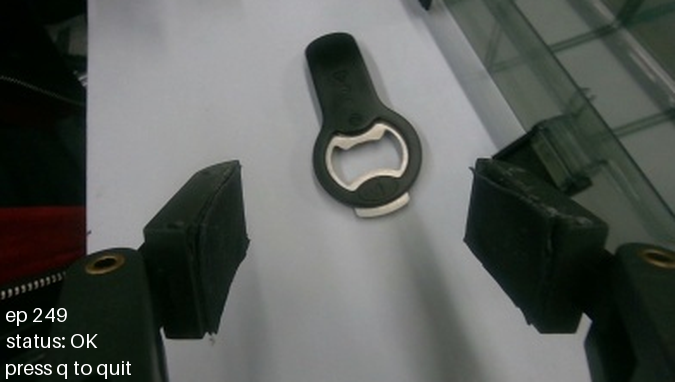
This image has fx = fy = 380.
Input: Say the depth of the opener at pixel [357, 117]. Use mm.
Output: Somewhere near 163 mm.
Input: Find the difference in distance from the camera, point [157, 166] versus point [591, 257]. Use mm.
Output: Around 110 mm deeper.
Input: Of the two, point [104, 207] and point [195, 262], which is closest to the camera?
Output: Point [195, 262] is in front.
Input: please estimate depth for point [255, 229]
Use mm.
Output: Around 157 mm.
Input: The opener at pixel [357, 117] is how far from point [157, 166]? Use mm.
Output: It comes to 100 mm.
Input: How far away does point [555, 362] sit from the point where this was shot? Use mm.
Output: Depth: 121 mm.
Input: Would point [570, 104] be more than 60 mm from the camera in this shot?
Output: yes
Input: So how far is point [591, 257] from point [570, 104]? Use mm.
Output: 69 mm or so.
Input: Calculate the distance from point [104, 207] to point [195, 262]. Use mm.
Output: It comes to 135 mm.
